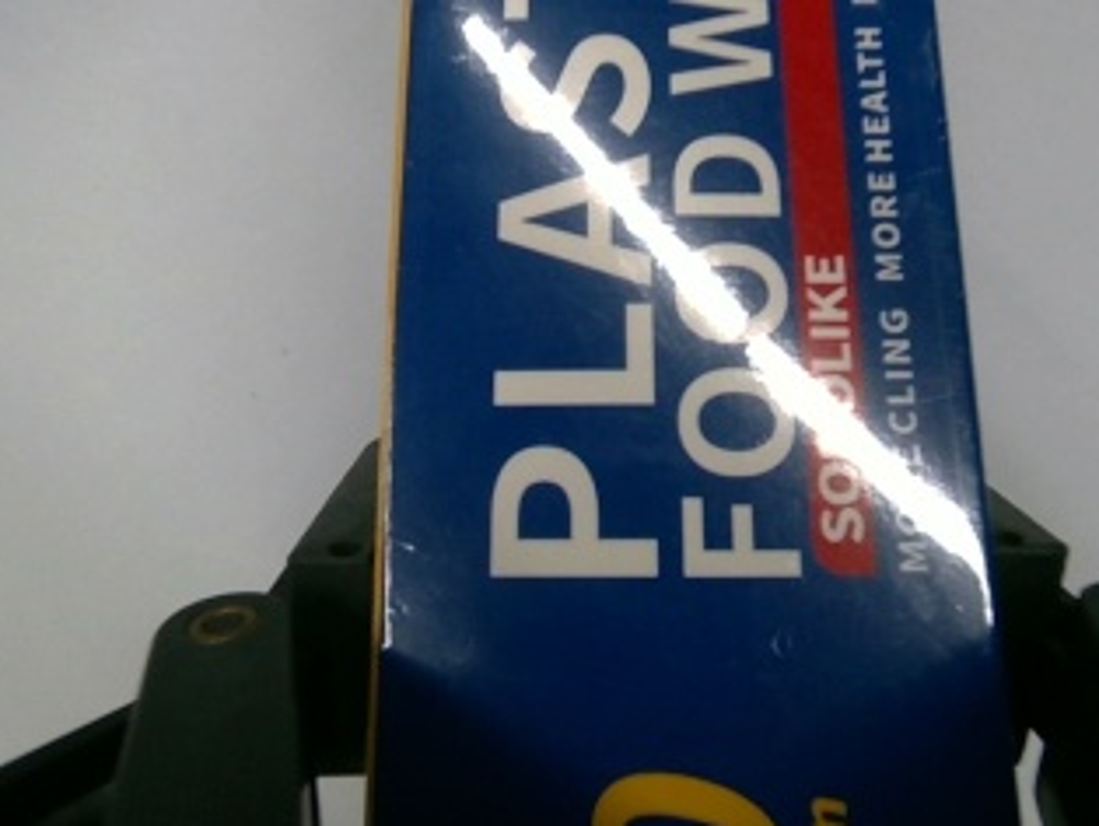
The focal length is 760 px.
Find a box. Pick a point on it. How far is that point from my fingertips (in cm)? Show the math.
Where the fingertips would meet: at (636, 464), depth ~ 11.2 cm
Box: at (677, 351), depth ~ 7.3 cm
Forward = object depth - fingertip depth = 7.3 - 11.2 = -3.9 cm
Right of the fingertips ~ 0.1 cm
Down from the fingertips ~ -1.3 cm
Straight-line distance = sqrt(forward**2 + right**2 + down**2) = sqrt((-3.9)**2 + 0.1**2 + (-1.3)**2) = 4.1 cm
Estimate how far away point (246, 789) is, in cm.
5.0
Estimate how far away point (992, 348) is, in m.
0.197
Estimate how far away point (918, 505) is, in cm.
6.8
